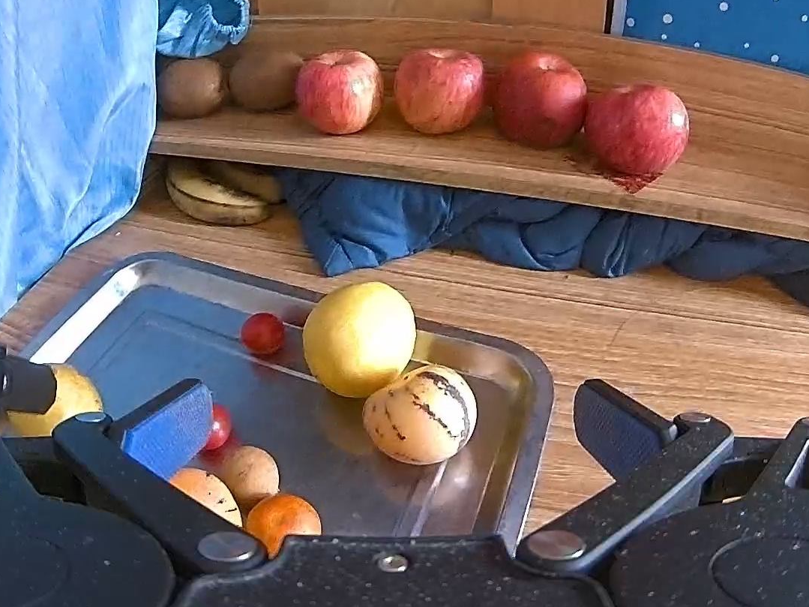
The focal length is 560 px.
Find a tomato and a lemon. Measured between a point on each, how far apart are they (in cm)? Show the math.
Tomato: pixel (263, 333), depth ≈ 31.3 cm
Lemon: pixel (358, 336), depth ≈ 26.9 cm
Offset across the image ≈ 5.8 cm
Depth offset = 31.3 − 26.9 = 4.4 cm
Total distance = √(offset across the image² + depth offset²) = √(5.8² + 4.4²) = 7.3 cm
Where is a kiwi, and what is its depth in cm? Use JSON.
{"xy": [263, 79], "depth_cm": 41.3}
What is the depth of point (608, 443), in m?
0.108
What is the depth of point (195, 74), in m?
0.419
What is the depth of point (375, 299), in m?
0.281
